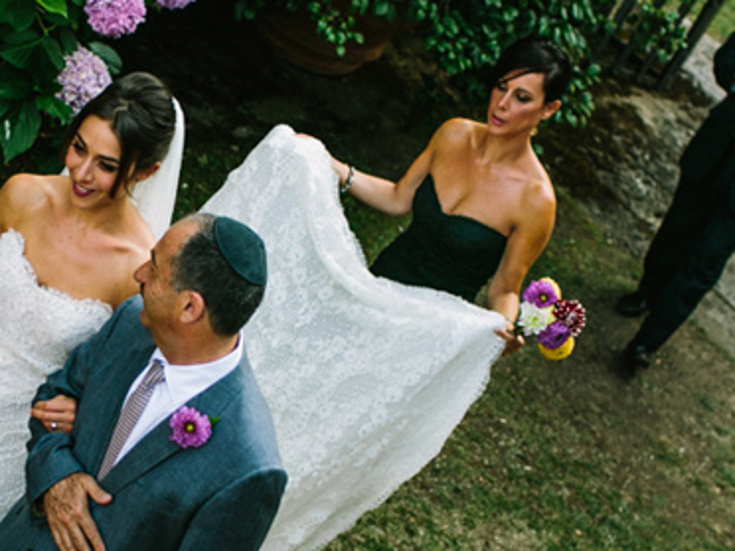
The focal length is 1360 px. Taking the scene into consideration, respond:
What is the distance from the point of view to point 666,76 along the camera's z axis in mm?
9805

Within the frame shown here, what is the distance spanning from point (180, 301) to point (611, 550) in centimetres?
361

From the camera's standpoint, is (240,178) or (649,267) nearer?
(240,178)

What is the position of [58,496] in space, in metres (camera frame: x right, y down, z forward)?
(-0.69, 0.49, 2.98)

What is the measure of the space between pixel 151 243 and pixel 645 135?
6.12 metres

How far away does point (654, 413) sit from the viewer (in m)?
6.93

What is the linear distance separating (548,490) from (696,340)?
6.19 ft

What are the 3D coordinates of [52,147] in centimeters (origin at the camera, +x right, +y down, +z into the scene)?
(-149, -61, 639)

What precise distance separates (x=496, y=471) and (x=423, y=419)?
1.75m

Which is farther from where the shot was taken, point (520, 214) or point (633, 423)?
point (633, 423)

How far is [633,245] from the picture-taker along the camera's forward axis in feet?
26.9

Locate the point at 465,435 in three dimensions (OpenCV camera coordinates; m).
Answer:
(0.43, 0.72, 6.17)

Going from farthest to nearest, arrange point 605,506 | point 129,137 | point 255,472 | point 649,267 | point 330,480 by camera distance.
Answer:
point 649,267, point 605,506, point 330,480, point 129,137, point 255,472

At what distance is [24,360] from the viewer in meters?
3.46

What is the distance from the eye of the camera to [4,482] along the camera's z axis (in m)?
3.56

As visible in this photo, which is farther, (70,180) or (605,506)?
(605,506)

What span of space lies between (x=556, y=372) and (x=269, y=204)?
279 centimetres

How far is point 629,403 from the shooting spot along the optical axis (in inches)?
272

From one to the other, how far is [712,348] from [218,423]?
5.23m

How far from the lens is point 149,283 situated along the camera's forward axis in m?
2.90

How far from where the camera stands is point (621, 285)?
25.6 ft

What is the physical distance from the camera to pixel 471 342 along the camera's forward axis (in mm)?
4277

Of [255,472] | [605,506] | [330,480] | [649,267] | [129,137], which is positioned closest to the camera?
[255,472]
